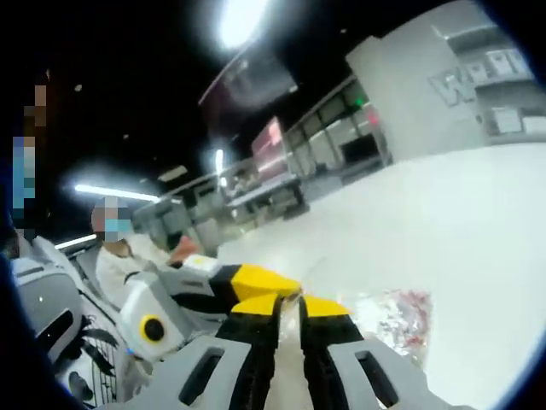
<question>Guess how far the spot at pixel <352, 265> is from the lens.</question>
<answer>Around 21.9 centimetres.</answer>
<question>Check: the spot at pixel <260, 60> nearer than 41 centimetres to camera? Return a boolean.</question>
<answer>False</answer>
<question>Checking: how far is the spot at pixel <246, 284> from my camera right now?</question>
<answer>Approximately 10.7 centimetres.</answer>
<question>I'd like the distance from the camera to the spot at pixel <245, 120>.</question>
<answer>I'd estimate 73.1 centimetres.</answer>
